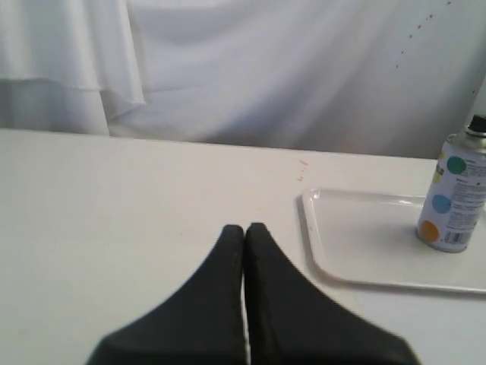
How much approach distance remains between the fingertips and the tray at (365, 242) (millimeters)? 312
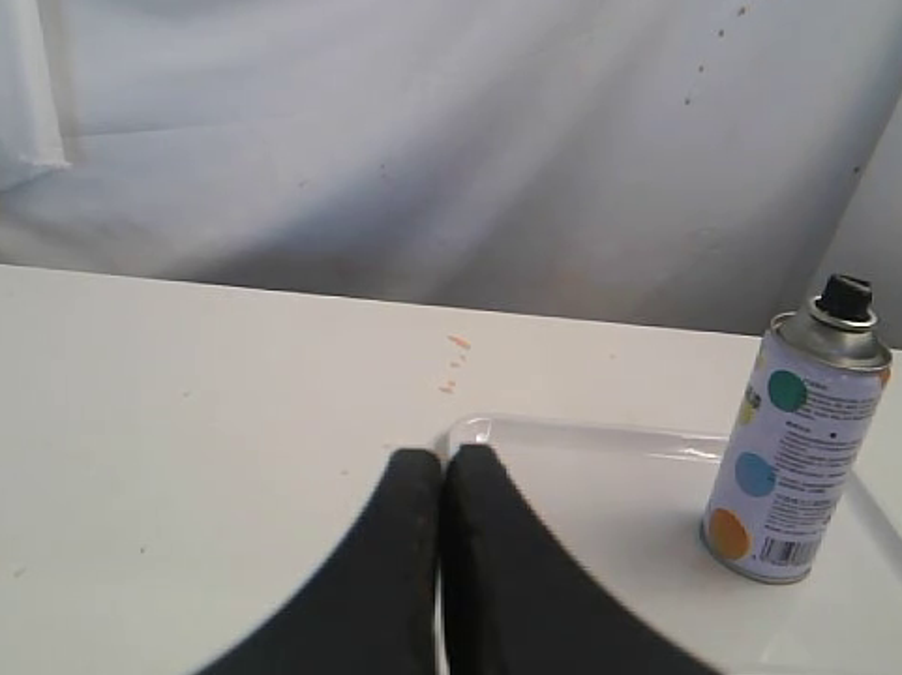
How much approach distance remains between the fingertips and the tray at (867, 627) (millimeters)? 295
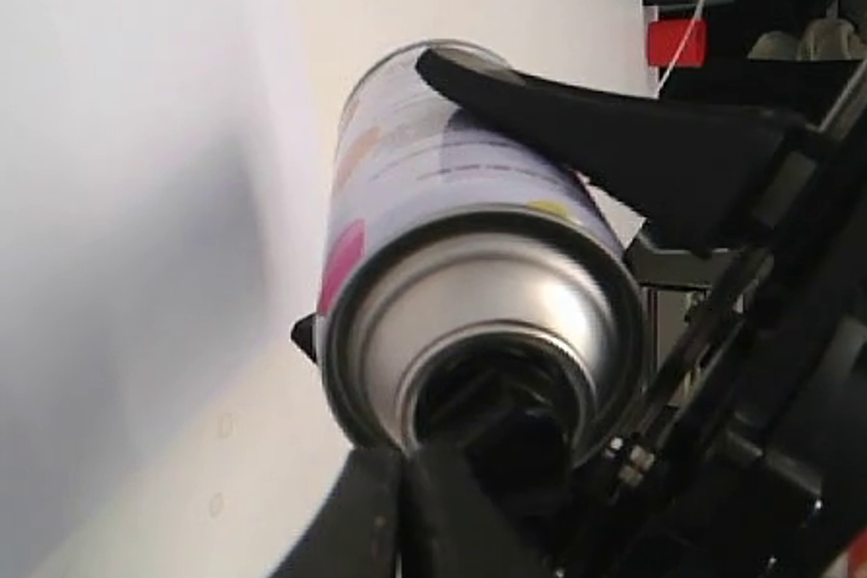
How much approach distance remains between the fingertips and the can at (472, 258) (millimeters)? 43
